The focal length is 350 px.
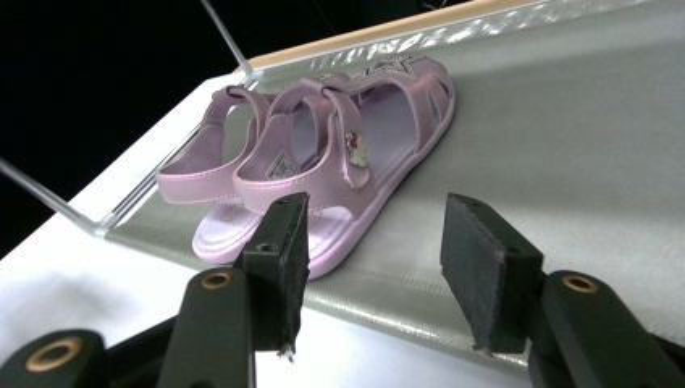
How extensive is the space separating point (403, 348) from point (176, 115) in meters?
0.479

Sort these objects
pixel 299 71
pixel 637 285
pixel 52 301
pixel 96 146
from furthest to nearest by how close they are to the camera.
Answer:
pixel 96 146 > pixel 299 71 > pixel 52 301 > pixel 637 285

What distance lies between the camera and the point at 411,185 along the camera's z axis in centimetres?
19.6

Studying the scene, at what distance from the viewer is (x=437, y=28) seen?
0.311 meters

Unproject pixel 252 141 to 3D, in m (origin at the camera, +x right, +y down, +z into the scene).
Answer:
(-0.050, -0.029, 0.196)

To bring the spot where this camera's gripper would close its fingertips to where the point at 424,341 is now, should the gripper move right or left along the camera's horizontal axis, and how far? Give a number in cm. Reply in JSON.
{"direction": "right", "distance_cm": 2.3}

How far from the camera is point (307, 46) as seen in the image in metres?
0.512

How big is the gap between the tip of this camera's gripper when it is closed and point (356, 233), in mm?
65

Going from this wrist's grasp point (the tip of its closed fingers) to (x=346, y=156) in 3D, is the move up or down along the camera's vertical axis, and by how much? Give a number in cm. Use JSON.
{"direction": "up", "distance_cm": 2.3}

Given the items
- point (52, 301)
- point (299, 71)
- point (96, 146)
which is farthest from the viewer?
point (96, 146)

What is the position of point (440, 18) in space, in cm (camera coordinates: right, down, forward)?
(9.4, -16.7, 33.4)

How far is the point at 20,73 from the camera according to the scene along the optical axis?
2.149 ft

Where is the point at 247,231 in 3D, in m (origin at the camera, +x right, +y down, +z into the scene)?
(-0.054, 0.022, 0.203)

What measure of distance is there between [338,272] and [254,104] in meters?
0.105

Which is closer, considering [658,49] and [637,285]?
[637,285]

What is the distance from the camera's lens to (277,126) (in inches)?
7.70

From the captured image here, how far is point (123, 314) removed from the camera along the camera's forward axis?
0.783 ft

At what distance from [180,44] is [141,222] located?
26.39 inches

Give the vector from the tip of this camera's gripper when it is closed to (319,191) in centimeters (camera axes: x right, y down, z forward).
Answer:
(-1.9, -0.8, 3.9)

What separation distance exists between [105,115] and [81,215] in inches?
21.14

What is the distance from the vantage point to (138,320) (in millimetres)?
226

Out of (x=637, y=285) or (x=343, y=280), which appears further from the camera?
(x=343, y=280)

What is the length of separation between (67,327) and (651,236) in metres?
0.350

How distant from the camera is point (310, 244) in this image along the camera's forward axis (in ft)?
0.569

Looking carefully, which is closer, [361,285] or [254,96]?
[361,285]

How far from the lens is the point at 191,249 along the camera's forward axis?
0.244m

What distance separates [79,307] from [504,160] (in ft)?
1.040
